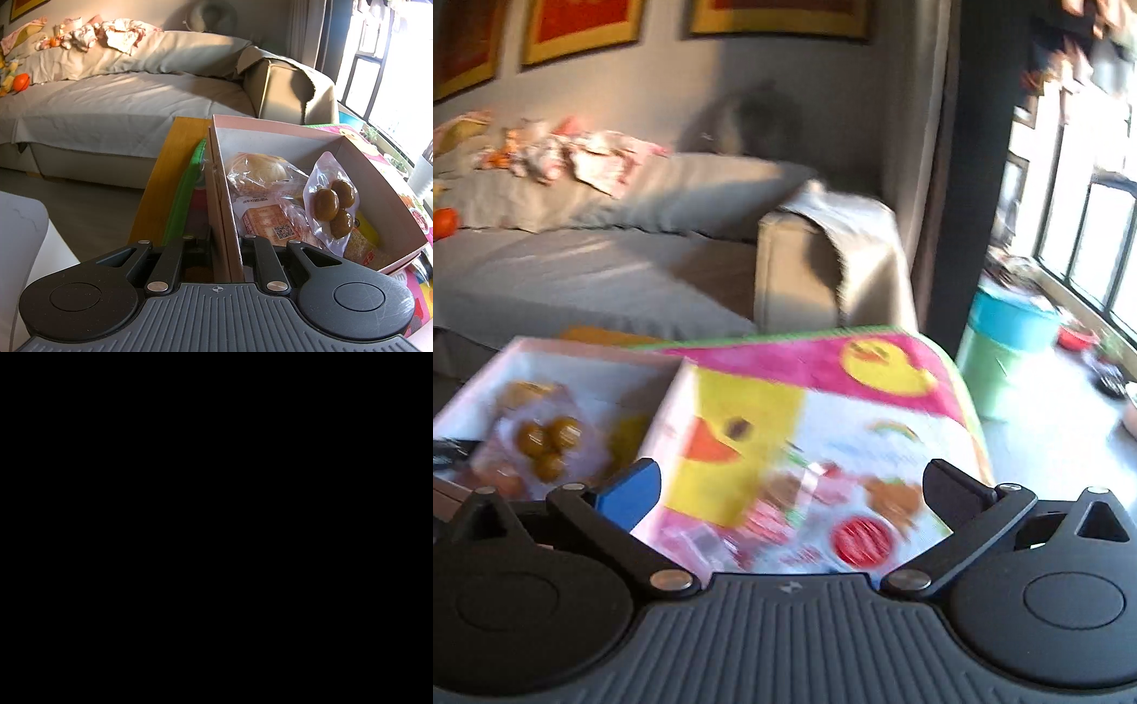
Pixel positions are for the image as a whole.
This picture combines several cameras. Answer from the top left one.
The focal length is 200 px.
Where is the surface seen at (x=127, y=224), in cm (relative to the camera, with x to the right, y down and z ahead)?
(-35.9, 17.8, 74.8)

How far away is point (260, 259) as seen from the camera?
76mm

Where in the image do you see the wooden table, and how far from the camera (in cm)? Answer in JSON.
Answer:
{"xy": [173, 162], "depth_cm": 26.9}

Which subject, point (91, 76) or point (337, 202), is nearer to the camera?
point (337, 202)

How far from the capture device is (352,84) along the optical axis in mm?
2513

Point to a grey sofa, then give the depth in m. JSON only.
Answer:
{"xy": [122, 95], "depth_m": 0.685}

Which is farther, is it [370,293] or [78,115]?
[78,115]

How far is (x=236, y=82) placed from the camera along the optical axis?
3.323 ft

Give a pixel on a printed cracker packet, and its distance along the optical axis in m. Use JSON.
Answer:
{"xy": [266, 221], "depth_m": 0.156}

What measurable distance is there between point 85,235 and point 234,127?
0.763m

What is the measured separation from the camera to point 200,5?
3.091 ft

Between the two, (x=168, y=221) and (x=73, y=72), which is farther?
(x=73, y=72)

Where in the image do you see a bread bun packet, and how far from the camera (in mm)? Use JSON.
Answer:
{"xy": [257, 169], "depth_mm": 179}

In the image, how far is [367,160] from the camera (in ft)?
0.639

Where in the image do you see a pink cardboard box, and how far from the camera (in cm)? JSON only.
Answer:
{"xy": [276, 127], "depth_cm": 22.2}

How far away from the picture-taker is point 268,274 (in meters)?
0.066

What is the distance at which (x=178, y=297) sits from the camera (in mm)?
54

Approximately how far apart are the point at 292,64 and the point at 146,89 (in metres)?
0.568

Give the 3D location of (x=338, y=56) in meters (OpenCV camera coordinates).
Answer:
(0.675, -0.689, 0.827)

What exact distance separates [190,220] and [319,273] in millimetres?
137

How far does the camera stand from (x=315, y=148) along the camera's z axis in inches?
9.55

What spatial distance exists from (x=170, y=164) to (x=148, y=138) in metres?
0.463
